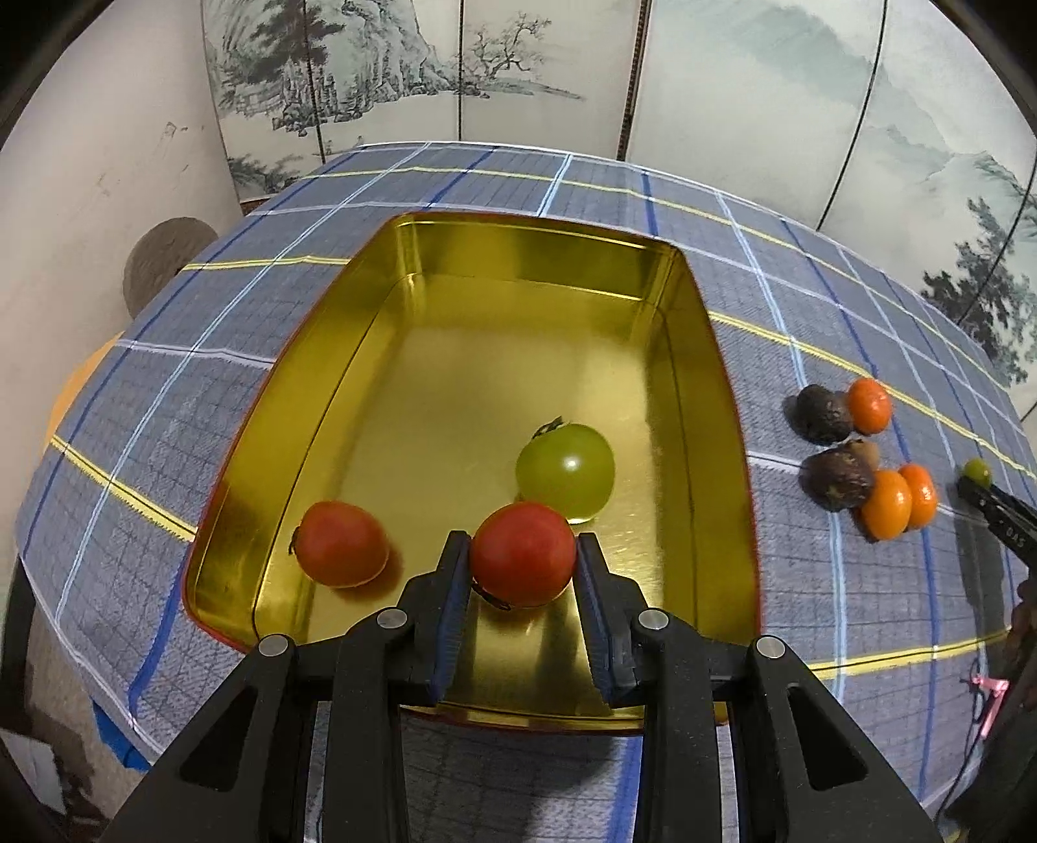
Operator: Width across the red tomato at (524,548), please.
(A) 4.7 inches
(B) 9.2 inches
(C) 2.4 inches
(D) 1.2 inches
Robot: D
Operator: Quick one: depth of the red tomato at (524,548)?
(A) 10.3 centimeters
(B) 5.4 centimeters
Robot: A
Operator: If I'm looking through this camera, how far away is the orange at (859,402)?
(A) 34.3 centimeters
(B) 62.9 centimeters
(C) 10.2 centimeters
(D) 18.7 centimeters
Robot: D
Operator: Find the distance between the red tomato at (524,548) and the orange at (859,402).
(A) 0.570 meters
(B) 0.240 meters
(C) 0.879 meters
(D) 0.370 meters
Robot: B
